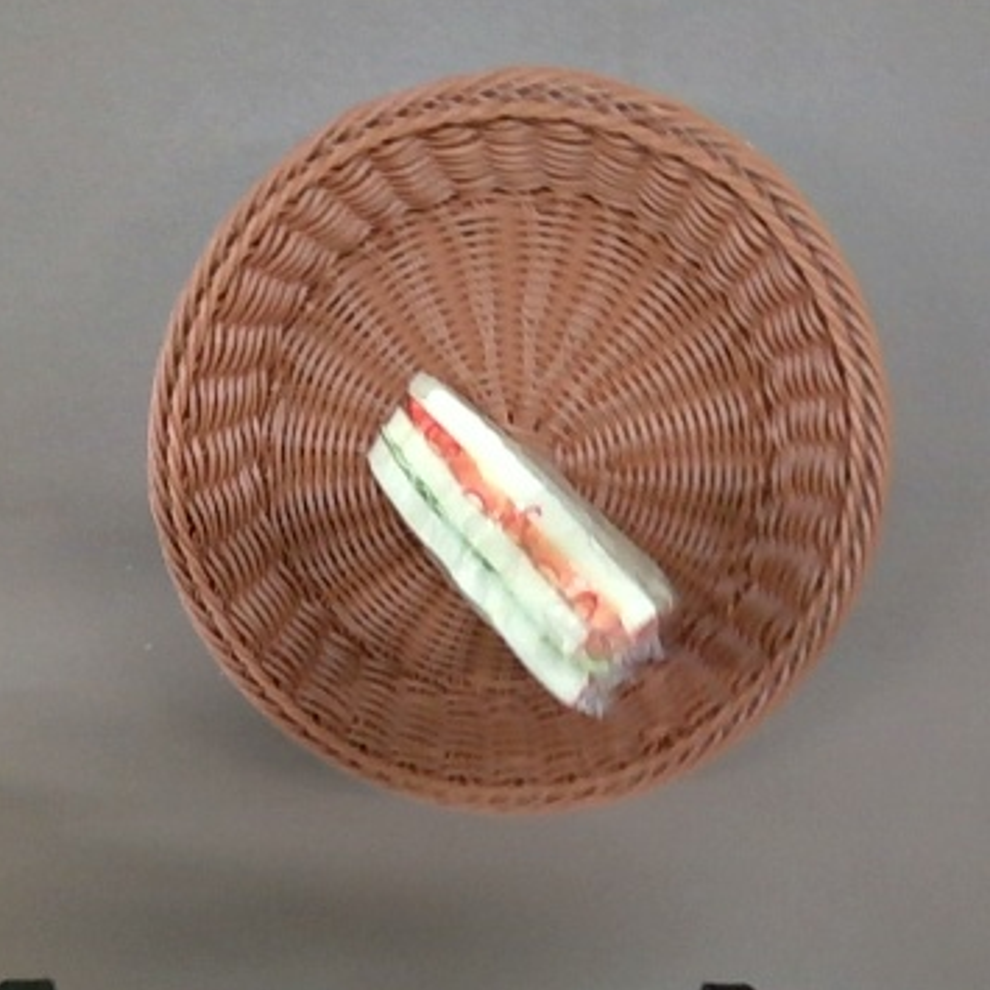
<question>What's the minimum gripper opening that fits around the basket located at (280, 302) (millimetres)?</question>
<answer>about 288 millimetres</answer>
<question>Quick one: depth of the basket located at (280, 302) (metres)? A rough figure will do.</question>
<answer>about 0.44 metres</answer>
